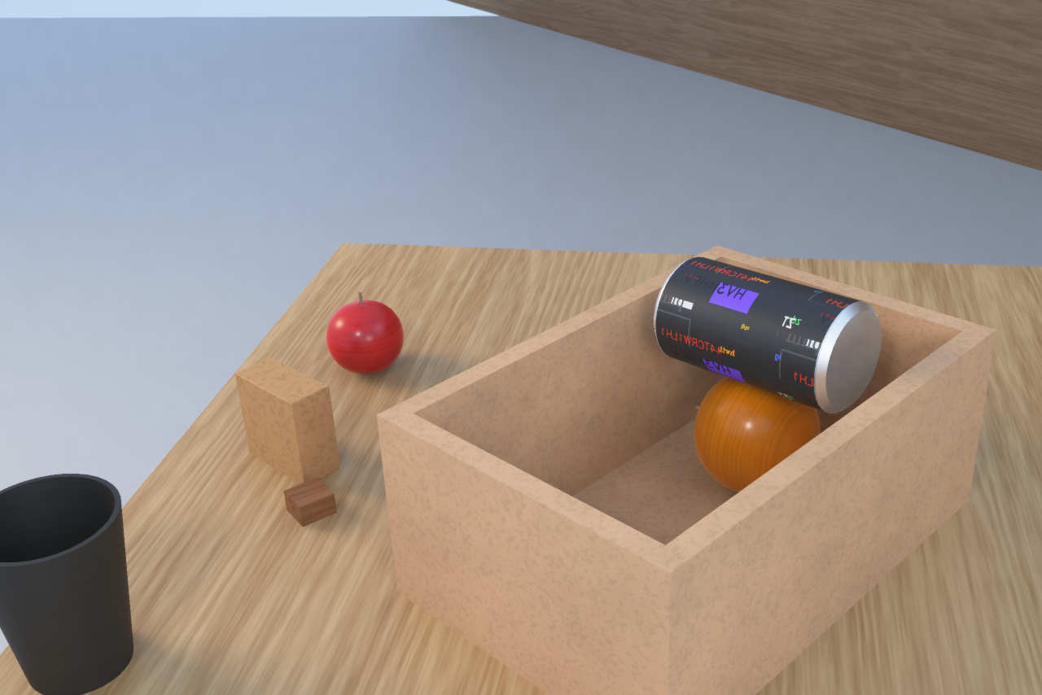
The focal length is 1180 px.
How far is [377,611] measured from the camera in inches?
26.40

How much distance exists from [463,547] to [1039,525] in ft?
1.175

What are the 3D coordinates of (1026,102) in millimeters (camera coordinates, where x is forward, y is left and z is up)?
(3076, -1322, 641)

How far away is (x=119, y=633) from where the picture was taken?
24.56 inches

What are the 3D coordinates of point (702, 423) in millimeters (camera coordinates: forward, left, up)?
(727, -112, -47)

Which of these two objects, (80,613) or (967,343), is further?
(967,343)

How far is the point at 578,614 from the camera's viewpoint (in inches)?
22.10

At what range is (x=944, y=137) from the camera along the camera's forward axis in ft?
10.916

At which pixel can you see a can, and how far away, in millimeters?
[768, 333], 664 millimeters

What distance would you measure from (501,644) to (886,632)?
8.22 inches

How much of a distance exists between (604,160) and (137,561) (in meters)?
2.731

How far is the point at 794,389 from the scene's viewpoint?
663 mm

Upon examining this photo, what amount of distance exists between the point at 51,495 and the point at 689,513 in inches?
14.69

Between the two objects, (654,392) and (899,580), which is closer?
(899,580)

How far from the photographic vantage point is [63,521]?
2.109 feet

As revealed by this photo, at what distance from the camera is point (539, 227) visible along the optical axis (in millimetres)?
2905

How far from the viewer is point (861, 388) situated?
0.680 metres

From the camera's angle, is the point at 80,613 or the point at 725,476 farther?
the point at 725,476

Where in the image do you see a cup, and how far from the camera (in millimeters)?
(67, 589), 583 millimeters
